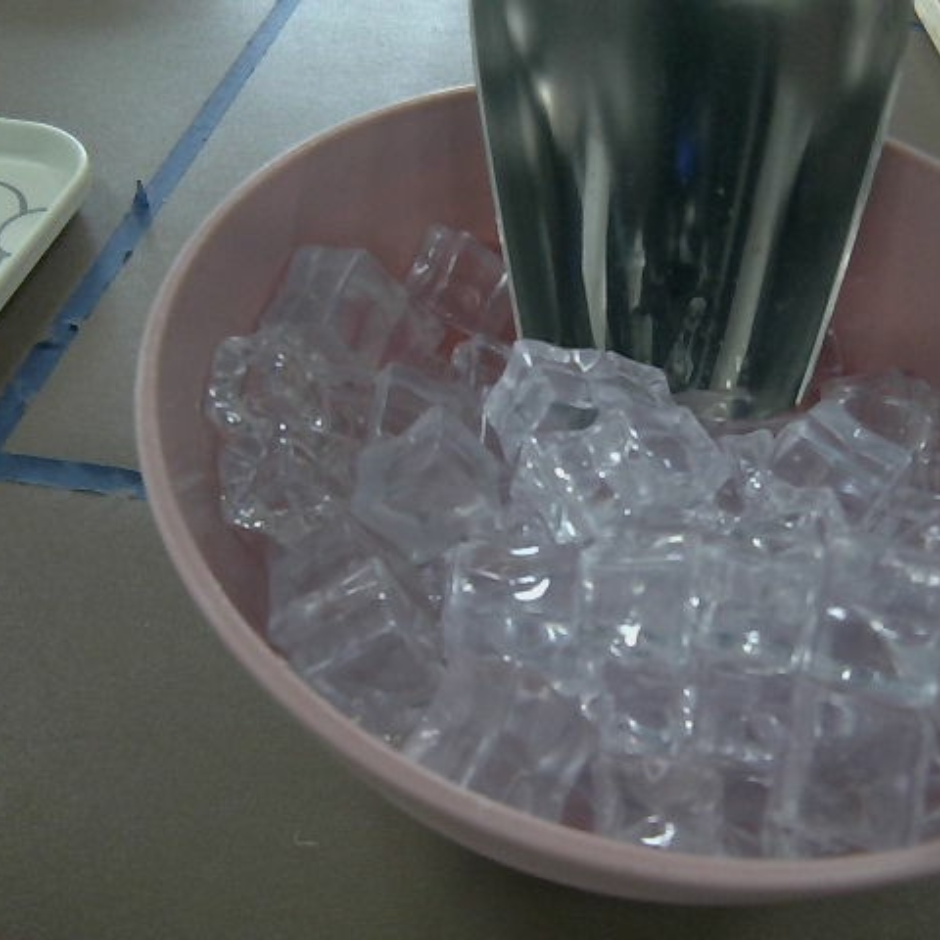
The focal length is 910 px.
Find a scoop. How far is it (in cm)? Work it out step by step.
Pixel: (694, 177)
Opposite edges: (498, 208), (862, 208)
Size in pixels = 862 - 498 = 364 px
True size ≈ 8.5 cm
Depth = focal length · true size / size in pixels = 910 · 8.5 / 364 = 21.2 cm
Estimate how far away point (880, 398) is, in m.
0.222
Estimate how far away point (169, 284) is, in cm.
17.1
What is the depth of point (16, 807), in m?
0.198
